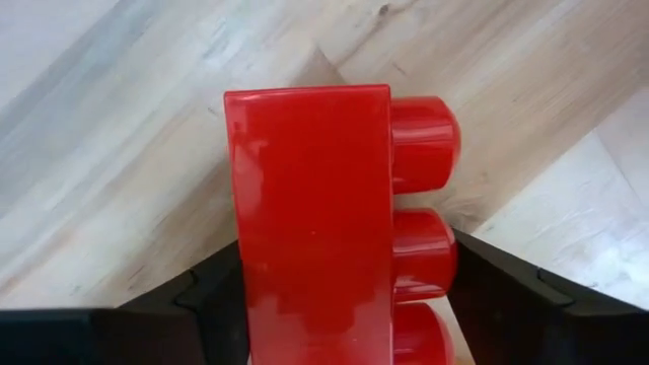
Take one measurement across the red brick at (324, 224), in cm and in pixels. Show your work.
Real size ≈ 5.5 cm
Endpoints: (237, 224), (446, 224)
Size in pixels = 446 - 237 = 209 px
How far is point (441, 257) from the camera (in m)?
0.086
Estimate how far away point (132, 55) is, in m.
0.096
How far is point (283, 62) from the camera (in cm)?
10.1
